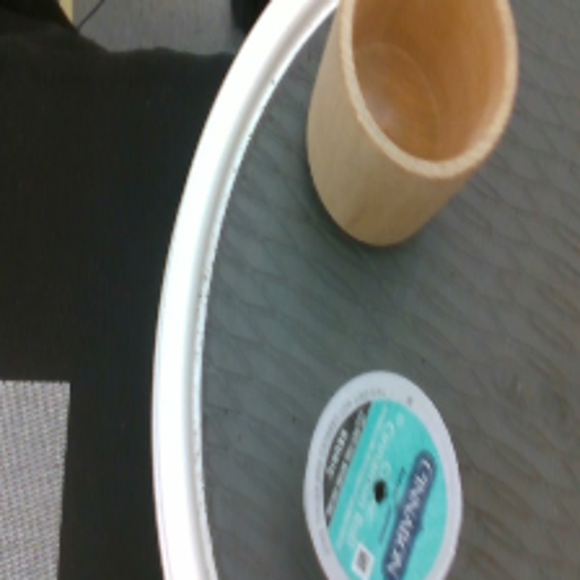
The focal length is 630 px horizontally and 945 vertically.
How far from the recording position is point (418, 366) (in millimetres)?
261

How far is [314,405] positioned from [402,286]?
0.166 feet

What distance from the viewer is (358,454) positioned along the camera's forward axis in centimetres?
21.0

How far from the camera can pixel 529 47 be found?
0.29m

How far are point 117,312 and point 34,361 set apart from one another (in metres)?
0.05

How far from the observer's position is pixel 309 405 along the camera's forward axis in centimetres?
25.1

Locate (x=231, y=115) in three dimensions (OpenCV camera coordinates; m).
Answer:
(-0.027, -0.048, 0.259)

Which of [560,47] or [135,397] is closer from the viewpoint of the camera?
[560,47]

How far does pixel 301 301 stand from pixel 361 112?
2.92 inches

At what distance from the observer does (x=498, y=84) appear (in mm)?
220

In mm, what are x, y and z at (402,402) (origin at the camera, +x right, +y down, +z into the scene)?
(35, 25, 215)

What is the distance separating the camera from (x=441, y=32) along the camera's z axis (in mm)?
241

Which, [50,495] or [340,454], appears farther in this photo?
[50,495]

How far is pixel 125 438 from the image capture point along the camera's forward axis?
1.332 ft

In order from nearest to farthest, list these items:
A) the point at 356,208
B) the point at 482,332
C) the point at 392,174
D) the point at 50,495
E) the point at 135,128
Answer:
the point at 392,174 < the point at 356,208 < the point at 482,332 < the point at 50,495 < the point at 135,128

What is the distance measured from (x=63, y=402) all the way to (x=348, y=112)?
0.28m

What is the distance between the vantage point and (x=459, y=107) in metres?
0.24

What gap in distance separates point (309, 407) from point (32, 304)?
24.0 centimetres

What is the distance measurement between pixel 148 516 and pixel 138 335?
0.254ft

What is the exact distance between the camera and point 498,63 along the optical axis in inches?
8.69

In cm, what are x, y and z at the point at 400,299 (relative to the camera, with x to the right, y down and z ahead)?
(4.2, 0.2, 26.4)

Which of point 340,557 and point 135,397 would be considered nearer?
point 340,557

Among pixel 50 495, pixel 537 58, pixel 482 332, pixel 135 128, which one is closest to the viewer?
pixel 482 332
